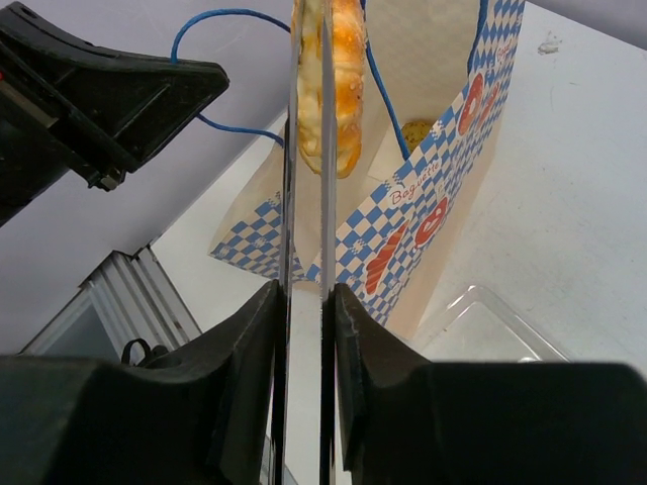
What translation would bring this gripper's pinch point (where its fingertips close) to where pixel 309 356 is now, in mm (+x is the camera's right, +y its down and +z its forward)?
(-12, 129, 384)

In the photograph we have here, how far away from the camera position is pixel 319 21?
148mm

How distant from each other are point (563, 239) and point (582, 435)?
51.1cm

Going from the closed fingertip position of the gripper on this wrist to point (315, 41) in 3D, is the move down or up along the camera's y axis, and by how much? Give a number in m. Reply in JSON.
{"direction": "up", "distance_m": 0.094}

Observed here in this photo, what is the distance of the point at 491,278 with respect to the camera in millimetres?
481

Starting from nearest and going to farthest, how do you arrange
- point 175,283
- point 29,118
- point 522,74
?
point 29,118 < point 522,74 < point 175,283

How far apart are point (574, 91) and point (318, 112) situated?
0.523 m

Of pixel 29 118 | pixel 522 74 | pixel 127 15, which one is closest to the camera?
pixel 29 118

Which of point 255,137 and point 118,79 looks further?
point 255,137

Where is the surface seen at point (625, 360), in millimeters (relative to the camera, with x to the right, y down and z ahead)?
(315, 117, 409)

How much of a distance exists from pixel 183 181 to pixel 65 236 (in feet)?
0.687

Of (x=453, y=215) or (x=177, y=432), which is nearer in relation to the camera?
(x=177, y=432)

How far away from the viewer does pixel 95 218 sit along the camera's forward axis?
2.125ft

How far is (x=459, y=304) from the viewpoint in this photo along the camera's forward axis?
1.591ft

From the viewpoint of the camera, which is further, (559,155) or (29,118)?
(559,155)

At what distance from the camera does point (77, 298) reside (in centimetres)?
72.5

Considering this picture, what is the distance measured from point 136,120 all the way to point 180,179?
0.482 metres

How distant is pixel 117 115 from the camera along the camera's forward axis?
239 mm

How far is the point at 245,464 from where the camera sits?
88 millimetres

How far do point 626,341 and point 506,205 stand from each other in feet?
0.644

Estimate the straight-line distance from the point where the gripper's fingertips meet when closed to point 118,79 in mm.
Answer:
181

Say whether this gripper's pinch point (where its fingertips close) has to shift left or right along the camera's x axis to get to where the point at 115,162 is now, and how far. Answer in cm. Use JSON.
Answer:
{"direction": "left", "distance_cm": 12.3}

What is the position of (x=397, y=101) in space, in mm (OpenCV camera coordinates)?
(96, -190, 512)

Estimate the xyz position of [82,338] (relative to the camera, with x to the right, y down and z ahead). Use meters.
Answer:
(-0.427, 0.160, 0.693)

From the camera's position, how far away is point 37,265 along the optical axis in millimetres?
635

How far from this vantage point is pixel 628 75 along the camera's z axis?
0.497 metres

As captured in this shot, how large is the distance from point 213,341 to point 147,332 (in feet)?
2.062
